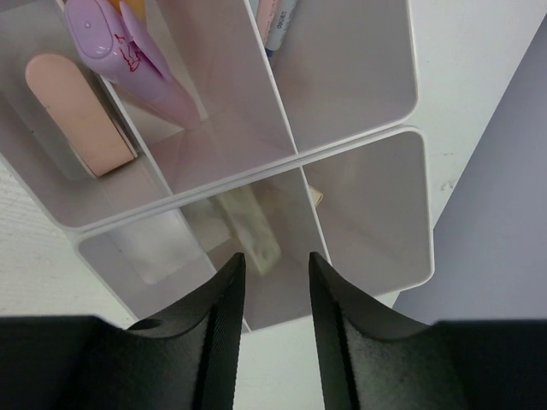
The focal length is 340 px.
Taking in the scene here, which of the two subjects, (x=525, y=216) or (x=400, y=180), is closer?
(x=400, y=180)

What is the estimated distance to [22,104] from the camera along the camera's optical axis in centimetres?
17.4

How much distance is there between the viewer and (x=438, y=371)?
0.04 m

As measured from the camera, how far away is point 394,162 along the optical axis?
15.7cm

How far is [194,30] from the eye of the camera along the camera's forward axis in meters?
0.16

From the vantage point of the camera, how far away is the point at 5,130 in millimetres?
147

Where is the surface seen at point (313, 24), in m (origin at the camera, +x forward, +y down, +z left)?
(0.154, -0.086, -0.015)

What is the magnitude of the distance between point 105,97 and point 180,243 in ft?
0.38

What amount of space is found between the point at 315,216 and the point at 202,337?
93 mm

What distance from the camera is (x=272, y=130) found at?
140mm

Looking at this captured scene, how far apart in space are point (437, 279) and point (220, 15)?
408 millimetres

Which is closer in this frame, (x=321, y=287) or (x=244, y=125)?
(x=321, y=287)

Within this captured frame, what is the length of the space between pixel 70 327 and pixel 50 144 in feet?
0.63

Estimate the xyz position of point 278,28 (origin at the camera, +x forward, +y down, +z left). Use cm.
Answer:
(16.1, -8.7, 0.1)

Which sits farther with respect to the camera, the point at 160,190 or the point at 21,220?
the point at 21,220

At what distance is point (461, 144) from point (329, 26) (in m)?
0.29

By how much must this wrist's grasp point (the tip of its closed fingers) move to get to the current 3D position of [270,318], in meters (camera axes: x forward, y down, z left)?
(0.043, 0.044, 0.004)

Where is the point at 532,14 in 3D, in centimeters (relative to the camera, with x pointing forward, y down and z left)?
(35.4, -20.9, -26.9)

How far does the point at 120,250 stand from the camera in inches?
8.93

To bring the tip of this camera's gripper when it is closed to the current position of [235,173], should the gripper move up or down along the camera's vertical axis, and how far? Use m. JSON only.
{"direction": "up", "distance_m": 0.033}

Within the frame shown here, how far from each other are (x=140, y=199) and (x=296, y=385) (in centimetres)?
32.6

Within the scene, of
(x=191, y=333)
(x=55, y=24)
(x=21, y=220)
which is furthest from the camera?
(x=21, y=220)

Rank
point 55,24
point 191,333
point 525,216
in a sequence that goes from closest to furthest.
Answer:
point 191,333
point 55,24
point 525,216

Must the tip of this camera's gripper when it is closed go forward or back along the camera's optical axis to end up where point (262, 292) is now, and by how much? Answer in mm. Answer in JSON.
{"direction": "forward", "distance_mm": 51}

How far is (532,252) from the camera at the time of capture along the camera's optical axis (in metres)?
0.36

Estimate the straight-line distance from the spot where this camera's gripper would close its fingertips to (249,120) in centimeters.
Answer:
6.1

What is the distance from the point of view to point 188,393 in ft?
0.21
